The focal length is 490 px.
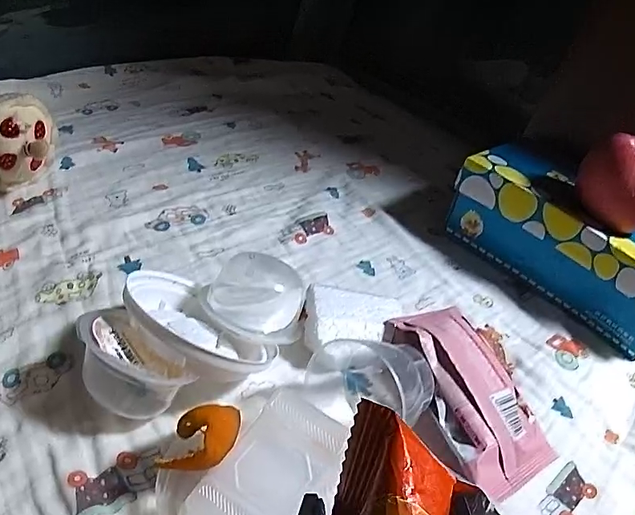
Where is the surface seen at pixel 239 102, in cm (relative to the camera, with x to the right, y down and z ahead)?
(-10.6, -20.9, 63.3)

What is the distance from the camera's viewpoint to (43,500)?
0.629ft

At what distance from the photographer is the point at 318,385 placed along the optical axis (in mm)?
285

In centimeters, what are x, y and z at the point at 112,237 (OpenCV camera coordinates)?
(-15.8, -2.3, 36.1)

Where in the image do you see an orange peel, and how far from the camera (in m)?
(209, 435), 0.196 m

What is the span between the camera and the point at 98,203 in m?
0.395

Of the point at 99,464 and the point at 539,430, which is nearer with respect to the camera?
the point at 99,464

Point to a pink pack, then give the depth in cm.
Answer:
[478, 395], 26.3 cm

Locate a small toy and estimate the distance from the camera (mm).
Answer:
(13, 142), 359 mm

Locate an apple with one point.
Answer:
(622,179)

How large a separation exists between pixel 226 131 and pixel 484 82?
390 millimetres

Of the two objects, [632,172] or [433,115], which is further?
[433,115]

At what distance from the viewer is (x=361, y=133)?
624 millimetres

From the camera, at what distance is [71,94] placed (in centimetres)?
55.9

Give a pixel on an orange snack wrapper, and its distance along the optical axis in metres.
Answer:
(382, 467), 0.102 metres

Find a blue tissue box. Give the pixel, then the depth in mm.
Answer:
[566,251], 372 mm

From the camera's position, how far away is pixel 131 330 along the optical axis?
0.784ft

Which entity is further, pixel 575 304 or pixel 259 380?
pixel 575 304

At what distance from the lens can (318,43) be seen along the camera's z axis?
84.5cm

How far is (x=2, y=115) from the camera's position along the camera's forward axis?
0.353 metres

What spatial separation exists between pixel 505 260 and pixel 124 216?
33.0 centimetres

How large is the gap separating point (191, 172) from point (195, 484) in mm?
328

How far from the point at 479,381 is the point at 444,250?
18.4 centimetres
